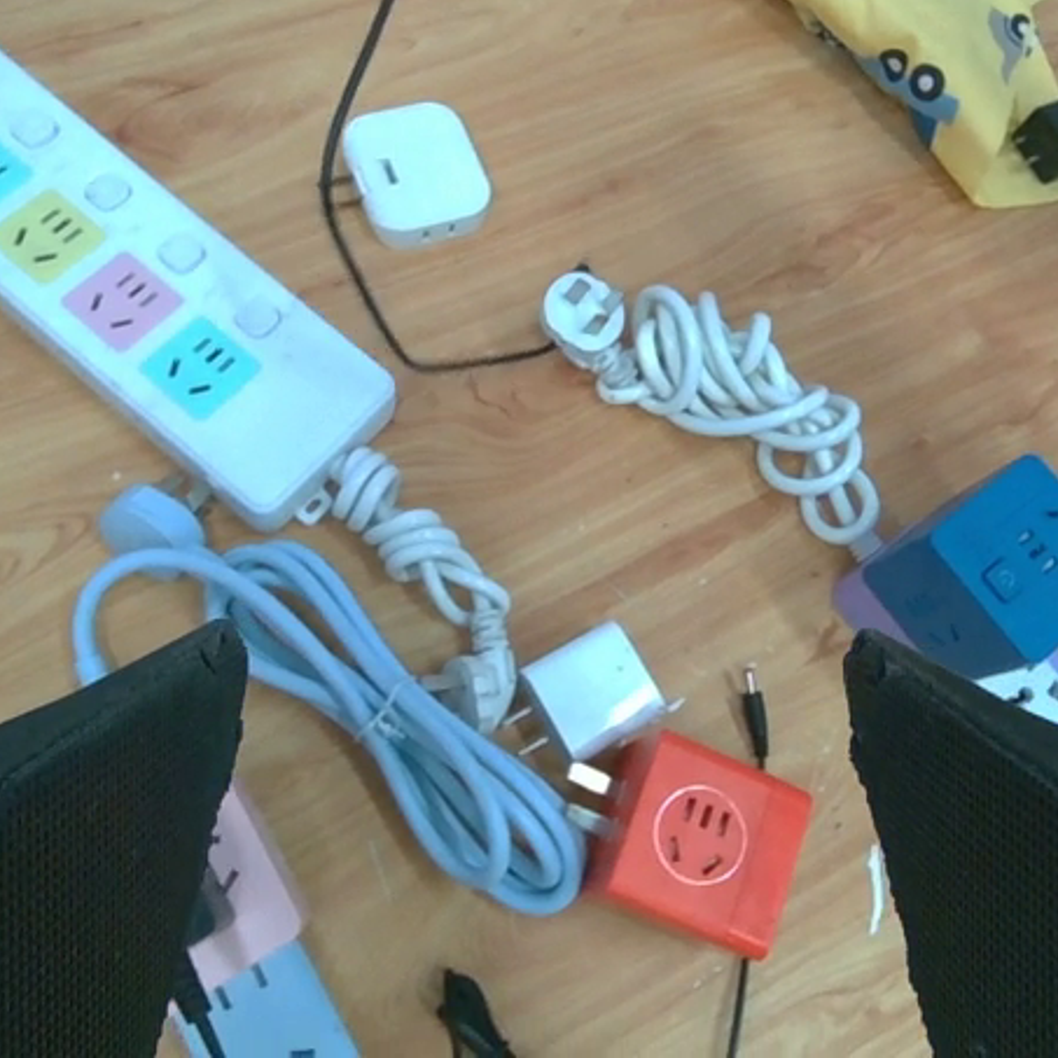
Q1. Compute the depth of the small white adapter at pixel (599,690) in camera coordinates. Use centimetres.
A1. 38.0cm

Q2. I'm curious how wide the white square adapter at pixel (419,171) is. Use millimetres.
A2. 58mm

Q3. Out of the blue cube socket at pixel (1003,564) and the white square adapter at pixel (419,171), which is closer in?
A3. the blue cube socket

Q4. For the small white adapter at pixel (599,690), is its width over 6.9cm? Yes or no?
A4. no

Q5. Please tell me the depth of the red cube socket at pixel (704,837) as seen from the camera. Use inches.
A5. 13.2in

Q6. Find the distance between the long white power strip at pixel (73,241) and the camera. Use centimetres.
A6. 39.9cm

